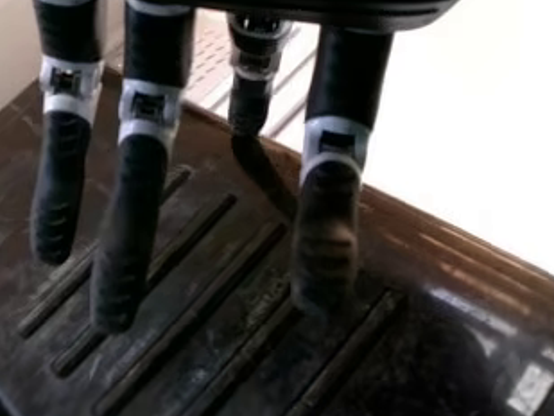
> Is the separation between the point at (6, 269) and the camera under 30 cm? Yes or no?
yes
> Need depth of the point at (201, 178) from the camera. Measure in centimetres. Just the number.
18.4
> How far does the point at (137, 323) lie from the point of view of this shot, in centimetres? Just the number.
16.4
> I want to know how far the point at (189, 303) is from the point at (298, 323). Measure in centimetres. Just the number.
2.8
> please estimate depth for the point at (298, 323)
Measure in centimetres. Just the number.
15.8
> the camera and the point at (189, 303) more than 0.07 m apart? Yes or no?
yes
